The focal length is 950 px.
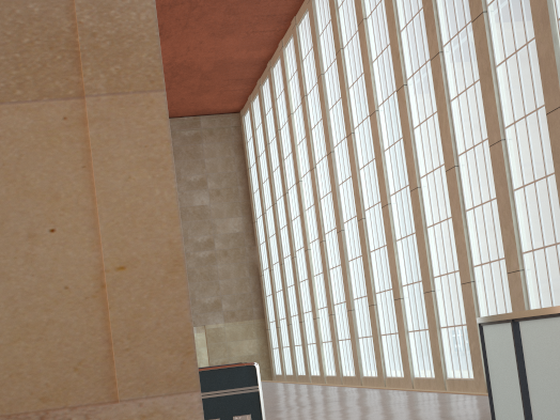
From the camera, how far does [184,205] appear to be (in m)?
61.2

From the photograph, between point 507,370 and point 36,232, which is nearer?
point 36,232

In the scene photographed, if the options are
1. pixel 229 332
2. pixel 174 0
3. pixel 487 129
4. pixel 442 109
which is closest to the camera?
pixel 487 129

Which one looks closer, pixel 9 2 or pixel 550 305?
pixel 9 2

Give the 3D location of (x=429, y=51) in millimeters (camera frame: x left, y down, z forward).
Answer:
(-4608, -4869, 30010)

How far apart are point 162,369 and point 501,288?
21510 millimetres

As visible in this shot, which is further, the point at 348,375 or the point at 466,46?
the point at 348,375

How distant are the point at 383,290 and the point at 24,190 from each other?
31.4 metres

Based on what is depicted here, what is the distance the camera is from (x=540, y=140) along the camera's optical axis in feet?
78.1

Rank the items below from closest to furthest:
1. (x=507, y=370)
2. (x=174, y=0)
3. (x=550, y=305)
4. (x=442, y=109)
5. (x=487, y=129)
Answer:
(x=507, y=370)
(x=550, y=305)
(x=487, y=129)
(x=442, y=109)
(x=174, y=0)

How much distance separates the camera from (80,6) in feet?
21.4

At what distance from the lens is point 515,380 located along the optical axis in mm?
11945

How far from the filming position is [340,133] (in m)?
40.8

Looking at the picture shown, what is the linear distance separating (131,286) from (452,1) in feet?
78.0

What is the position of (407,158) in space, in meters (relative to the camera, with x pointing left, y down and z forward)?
(-4.34, -1.72, 32.64)

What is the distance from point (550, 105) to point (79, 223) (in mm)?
18440

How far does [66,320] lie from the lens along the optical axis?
20.3ft

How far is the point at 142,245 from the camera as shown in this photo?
6.34m

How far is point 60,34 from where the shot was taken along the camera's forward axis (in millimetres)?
6502

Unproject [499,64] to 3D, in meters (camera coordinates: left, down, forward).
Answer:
(-5.79, -3.81, 25.60)

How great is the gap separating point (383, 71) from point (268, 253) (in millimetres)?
24537

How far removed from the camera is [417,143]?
3204cm

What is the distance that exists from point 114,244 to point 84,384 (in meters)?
0.95
